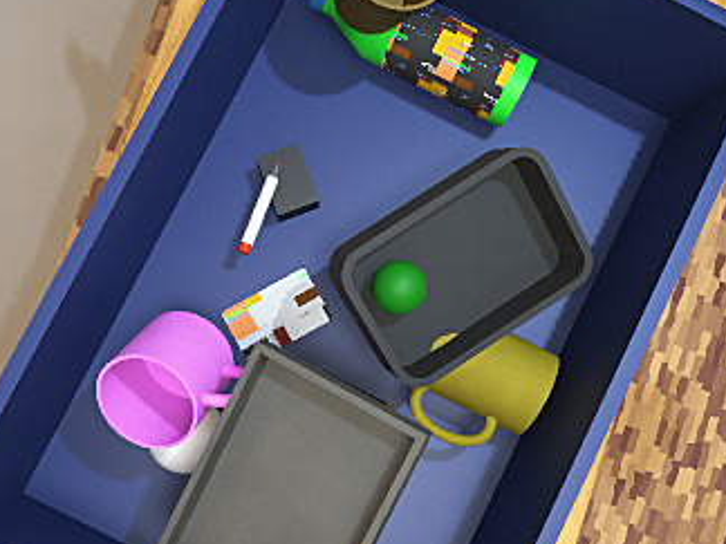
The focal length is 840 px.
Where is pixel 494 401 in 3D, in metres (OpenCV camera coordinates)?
(0.109, 0.109, 0.699)

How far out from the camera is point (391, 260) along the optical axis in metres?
0.677

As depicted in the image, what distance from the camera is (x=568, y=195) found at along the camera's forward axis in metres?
0.802

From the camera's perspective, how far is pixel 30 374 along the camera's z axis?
1.955 ft

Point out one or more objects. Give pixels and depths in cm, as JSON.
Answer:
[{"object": "ball", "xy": [397, 287], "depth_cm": 63.7}, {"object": "mug", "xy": [155, 392], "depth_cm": 68.7}, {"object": "tray", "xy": [290, 500], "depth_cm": 59.7}]

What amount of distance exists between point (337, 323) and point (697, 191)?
1.046ft

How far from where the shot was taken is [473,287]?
69.7cm

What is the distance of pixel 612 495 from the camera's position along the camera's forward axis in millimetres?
1526

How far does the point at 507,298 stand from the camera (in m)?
0.706

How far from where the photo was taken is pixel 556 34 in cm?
77.5

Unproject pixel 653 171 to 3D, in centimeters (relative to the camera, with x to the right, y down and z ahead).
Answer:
(26.5, -9.1, 78.8)

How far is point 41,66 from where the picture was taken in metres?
1.187
